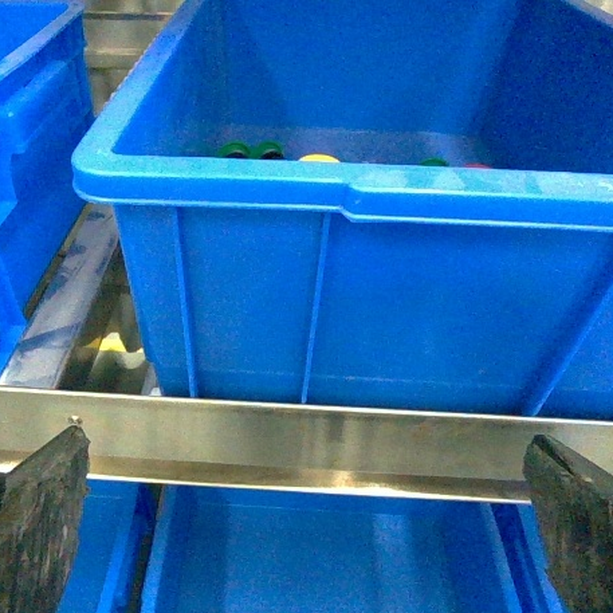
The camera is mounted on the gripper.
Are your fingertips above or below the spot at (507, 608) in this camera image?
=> above
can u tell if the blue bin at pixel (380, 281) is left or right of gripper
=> right
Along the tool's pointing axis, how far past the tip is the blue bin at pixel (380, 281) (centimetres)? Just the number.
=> 14.8
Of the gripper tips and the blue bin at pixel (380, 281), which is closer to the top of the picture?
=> the blue bin at pixel (380, 281)
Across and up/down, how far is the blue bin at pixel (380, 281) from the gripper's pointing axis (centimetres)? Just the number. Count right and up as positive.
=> (5.0, -3.5)
